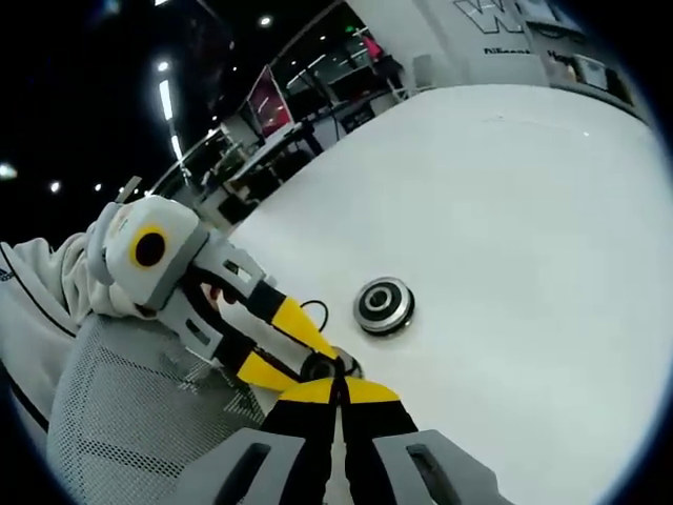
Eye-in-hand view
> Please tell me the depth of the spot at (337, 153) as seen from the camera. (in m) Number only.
0.512
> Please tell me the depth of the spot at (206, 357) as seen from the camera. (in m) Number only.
0.123
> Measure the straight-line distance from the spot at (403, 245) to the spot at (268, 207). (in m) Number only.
0.386
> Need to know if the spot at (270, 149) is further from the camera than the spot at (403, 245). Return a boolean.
true
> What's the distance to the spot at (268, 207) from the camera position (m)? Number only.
0.488
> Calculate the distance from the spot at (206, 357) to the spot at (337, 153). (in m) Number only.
0.528
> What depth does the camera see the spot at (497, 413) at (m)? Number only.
0.078
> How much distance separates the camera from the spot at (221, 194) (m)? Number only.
2.989
